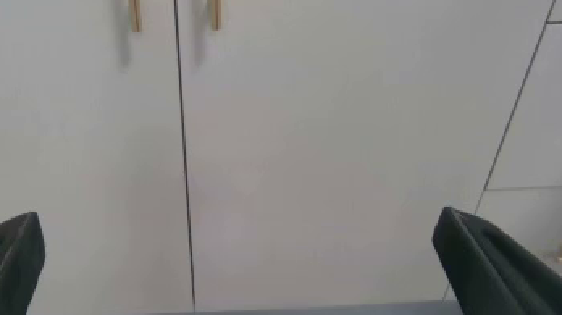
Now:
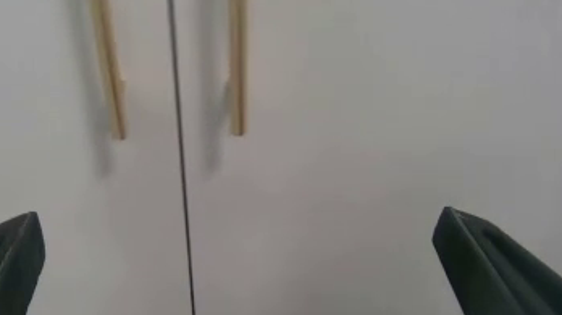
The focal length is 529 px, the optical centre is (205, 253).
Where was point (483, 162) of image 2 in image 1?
[382, 59]
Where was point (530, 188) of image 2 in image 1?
[418, 80]
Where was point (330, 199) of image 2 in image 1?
[279, 87]
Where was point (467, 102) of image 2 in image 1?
[365, 13]
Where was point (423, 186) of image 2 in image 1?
[343, 78]
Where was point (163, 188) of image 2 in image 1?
[164, 76]
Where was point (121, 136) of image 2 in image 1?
[137, 29]
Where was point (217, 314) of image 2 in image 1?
[203, 184]
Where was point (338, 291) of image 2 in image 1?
[290, 166]
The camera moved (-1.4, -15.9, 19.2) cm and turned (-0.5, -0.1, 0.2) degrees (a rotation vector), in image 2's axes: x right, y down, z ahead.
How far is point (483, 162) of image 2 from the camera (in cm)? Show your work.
In image 1: (382, 59)
Lens distortion: small
Corrected for the turn = (382, 59) rotated by (0.5, 0.1, -0.2) degrees = (383, 53)
Shift in y = 53 - 162 = -109 px
Pixels from centre = 53 - 253 = -200 px
Depth = (focal length * move down - pixels from centre * move ahead) / shift = (529 * (-15.9) - (-200) * 19.2) / (-109) = (-8411.1 - (-3840)) / (-109) = -4571.1 / (-109) = 41.9 cm
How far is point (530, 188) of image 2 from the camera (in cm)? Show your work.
In image 1: (418, 80)
Lens distortion: small
Corrected for the turn = (418, 80) rotated by (0.5, 0.1, -0.2) degrees = (419, 74)
Shift in y = 74 - 188 = -114 px
Pixels from centre = 74 - 253 = -179 px
Depth = (focal length * move down - pixels from centre * move ahead) / shift = (529 * (-15.9) - (-179) * 19.2) / (-114) = (-8411.1 - (-3436.8)) / (-114) = -4974.3 / (-114) = 43.6 cm
